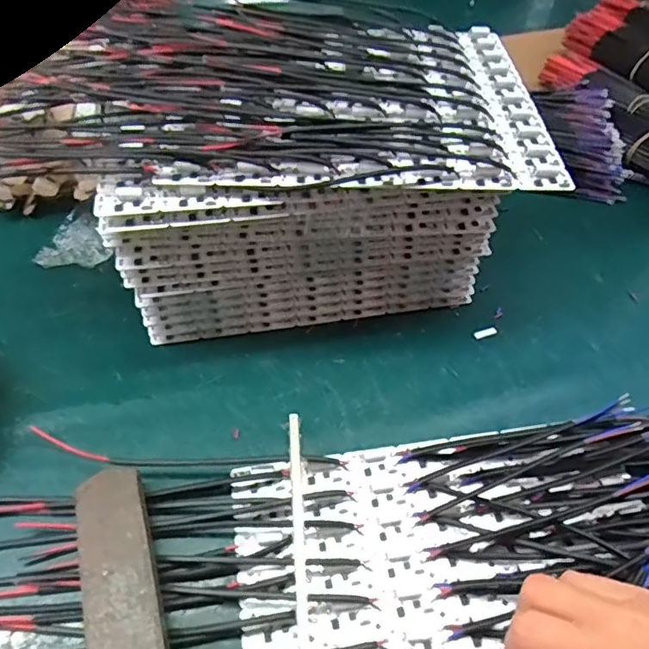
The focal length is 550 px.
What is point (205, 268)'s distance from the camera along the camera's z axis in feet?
1.17

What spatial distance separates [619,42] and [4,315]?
2.168 feet

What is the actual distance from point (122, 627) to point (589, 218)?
470mm

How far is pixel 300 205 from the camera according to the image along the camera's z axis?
1.078 ft

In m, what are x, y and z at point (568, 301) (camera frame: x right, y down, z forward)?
(0.195, -0.018, 0.443)

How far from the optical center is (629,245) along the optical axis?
470 millimetres

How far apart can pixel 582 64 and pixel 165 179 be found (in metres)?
0.50

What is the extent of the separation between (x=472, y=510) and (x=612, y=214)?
320 millimetres

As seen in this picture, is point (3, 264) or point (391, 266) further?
point (3, 264)

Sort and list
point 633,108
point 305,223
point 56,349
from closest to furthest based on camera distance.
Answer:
point 305,223, point 56,349, point 633,108

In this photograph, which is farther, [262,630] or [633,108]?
[633,108]

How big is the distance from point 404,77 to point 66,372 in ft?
1.02

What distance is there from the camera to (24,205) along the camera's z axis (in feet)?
1.51

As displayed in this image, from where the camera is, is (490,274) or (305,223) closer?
(305,223)

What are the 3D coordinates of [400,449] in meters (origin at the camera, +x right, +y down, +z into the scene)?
(0.048, 0.079, 0.351)

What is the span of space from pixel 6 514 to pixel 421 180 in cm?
30.7

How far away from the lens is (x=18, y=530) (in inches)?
12.28

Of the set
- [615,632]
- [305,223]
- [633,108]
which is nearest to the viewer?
[615,632]

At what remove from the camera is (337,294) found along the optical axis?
404mm

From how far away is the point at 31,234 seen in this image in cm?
45.2

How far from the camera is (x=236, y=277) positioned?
1.206 feet

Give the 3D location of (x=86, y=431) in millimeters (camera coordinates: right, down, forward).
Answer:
(-150, 68, 350)

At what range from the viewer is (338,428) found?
0.36 meters
